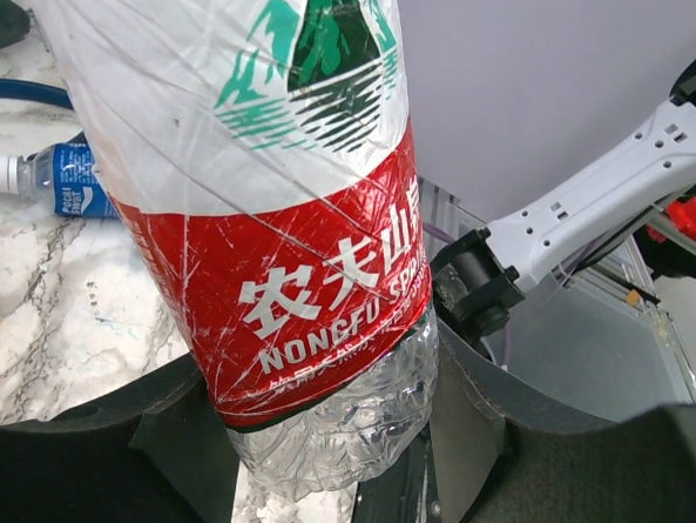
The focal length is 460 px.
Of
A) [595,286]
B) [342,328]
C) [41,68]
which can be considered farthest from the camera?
[595,286]

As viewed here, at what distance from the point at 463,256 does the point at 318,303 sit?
36.0 cm

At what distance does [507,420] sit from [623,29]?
25.22 inches

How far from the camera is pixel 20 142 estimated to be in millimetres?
446

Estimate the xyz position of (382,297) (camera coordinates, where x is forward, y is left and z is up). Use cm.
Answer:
(8.7, -0.6, -0.7)

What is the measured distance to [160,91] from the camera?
0.06 m

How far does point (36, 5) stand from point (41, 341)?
13.88 inches

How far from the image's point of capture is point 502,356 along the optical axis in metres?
0.57

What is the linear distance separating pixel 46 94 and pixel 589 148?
0.68 metres

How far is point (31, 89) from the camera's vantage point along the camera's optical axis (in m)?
0.48

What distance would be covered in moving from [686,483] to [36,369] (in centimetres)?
39.3

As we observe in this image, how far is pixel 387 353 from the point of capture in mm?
93

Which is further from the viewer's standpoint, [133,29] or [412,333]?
[412,333]

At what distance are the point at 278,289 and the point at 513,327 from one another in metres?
0.60

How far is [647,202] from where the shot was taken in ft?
1.22

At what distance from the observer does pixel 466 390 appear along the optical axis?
8.6cm

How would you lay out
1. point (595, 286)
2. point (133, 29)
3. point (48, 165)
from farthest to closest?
point (595, 286) > point (48, 165) > point (133, 29)

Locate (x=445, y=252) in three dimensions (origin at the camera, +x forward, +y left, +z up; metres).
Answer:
(0.436, -0.093, 0.009)

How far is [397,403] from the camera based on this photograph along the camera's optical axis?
102 mm

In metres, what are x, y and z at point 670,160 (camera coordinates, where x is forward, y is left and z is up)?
(0.352, -0.253, 0.079)

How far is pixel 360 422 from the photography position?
9.9 centimetres

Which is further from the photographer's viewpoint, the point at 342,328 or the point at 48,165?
the point at 48,165

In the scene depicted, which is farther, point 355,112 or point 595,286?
point 595,286
